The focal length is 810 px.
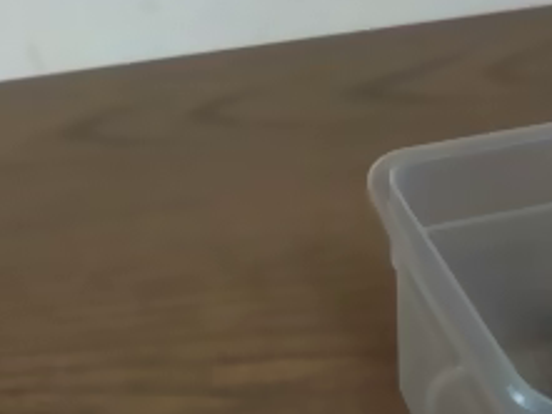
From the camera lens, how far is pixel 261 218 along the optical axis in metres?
0.431

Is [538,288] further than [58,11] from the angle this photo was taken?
No

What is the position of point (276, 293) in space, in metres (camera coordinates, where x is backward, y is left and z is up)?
(-0.380, 0.001, -0.039)

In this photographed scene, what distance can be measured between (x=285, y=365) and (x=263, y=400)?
21 mm

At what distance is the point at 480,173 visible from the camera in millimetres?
294

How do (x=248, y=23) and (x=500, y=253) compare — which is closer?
(x=500, y=253)

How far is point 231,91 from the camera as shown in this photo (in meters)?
0.559

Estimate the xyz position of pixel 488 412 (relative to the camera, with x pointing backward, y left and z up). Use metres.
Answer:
(-0.222, -0.056, -0.054)

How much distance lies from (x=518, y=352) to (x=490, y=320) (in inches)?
0.72

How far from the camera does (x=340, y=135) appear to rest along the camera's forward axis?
0.498 m

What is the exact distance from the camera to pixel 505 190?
30.2cm

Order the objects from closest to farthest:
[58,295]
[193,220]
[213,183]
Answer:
[58,295]
[193,220]
[213,183]

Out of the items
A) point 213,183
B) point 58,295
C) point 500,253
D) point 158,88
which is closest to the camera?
point 500,253

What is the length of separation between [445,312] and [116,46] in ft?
1.417

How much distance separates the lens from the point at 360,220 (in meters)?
0.425

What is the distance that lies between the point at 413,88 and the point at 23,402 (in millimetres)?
332

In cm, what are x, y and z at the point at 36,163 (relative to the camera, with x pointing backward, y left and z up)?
(-49.1, 14.8, 2.7)

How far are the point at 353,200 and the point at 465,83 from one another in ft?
0.525

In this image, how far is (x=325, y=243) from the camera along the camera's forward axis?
1.344ft

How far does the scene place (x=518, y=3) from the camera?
2.096 feet

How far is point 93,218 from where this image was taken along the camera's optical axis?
439 mm

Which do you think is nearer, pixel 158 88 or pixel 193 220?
pixel 193 220

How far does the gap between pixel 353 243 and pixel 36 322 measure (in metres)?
0.157
